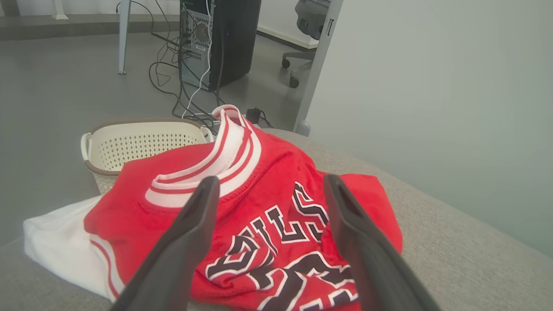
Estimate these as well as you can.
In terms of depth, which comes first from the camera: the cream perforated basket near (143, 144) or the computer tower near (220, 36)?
The cream perforated basket.
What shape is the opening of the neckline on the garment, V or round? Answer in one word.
V
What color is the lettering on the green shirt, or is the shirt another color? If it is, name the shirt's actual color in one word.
Red
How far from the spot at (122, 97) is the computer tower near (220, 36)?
0.556 metres.
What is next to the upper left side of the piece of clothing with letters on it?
A cream basket with holes
